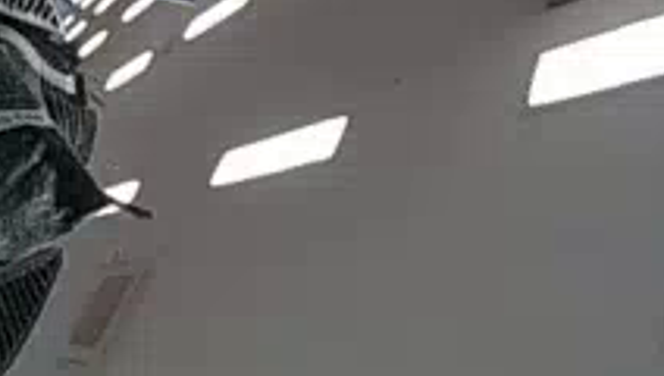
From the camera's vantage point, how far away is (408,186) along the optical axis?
288.5 cm

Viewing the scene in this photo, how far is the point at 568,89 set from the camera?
99.39 inches

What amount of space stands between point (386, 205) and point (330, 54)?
64.84 inches

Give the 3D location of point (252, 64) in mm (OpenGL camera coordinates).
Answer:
(-621, 957, -5151)

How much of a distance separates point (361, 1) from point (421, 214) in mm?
2110

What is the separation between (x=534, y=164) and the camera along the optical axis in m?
2.423

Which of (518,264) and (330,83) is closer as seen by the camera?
(518,264)

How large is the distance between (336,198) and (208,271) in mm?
941

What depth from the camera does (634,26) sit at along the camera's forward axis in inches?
96.84

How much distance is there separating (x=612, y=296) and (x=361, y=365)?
913 mm

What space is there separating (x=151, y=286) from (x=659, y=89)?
3.015 metres

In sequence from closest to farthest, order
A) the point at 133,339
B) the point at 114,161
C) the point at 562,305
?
the point at 562,305
the point at 133,339
the point at 114,161

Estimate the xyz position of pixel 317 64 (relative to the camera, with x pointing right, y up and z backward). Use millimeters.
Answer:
(-96, 796, -4307)

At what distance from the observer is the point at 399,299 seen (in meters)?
2.514

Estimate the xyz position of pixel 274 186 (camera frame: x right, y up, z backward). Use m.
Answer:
(-0.328, 0.013, -3.767)

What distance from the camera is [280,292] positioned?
10.188 feet

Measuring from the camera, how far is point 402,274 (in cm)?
257.9

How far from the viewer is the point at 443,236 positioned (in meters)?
2.543

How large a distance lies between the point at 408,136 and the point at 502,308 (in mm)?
1146

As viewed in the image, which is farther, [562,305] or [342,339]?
[342,339]

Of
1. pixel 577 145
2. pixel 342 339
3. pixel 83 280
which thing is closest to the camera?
pixel 577 145

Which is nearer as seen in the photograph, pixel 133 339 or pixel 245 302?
pixel 245 302

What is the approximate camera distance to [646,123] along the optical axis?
216.3 cm
